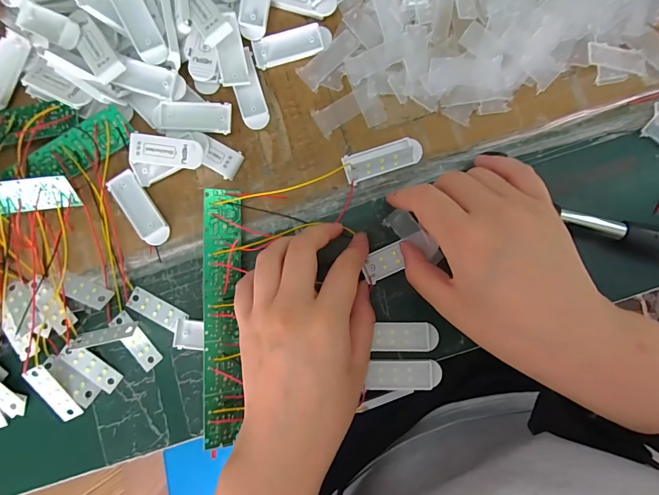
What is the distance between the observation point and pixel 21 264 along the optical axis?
0.865ft

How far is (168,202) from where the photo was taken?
27.3cm

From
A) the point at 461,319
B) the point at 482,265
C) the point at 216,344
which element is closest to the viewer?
the point at 482,265

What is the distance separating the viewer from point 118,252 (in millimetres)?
270

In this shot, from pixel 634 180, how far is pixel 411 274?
186 millimetres

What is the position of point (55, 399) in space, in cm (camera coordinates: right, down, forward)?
(-19.6, 10.8, 26.1)

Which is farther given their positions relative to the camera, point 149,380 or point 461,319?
point 149,380

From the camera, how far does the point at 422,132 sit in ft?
0.887

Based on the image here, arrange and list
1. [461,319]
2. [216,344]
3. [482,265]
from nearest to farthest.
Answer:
1. [482,265]
2. [461,319]
3. [216,344]

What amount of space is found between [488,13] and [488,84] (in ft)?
0.155

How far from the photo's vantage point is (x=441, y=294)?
0.703 ft

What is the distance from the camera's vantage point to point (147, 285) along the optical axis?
0.272 metres

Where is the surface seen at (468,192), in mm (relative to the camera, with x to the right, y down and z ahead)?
(78, -31, 206)

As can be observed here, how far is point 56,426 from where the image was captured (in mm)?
268

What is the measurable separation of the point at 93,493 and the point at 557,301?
2.741ft

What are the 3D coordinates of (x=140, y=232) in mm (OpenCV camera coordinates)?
(-136, -11, 263)

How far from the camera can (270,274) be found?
220 millimetres

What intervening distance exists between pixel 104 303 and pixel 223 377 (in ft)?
0.339

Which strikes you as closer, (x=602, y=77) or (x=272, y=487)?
(x=272, y=487)

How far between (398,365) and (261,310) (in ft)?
0.360

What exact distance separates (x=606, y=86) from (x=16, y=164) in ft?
1.387

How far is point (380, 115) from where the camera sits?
27.0 cm

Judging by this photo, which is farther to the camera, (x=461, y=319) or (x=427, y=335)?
(x=427, y=335)
